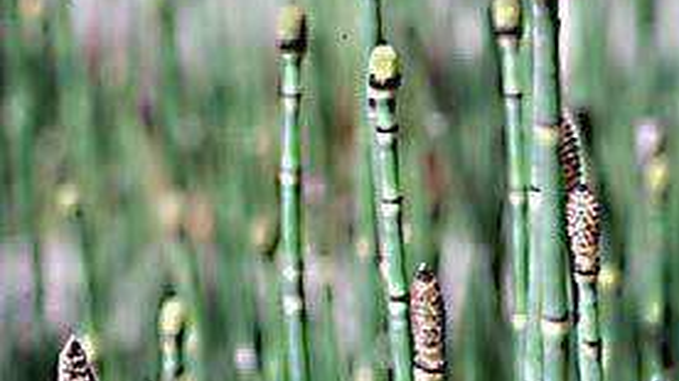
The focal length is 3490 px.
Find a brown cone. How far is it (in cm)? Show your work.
Pixel: (429, 320)
Endpoints: (424, 264), (431, 372)
Apparent size = sqrt((431 - 424)^2 + (372 - 264)^2) = 108 px
Actual size: about 2.1 cm
Distance from the camera = focal length * actual size / apparent size = 3490 * 2.1 / 108 = 67.9 cm
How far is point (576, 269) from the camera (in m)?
0.67
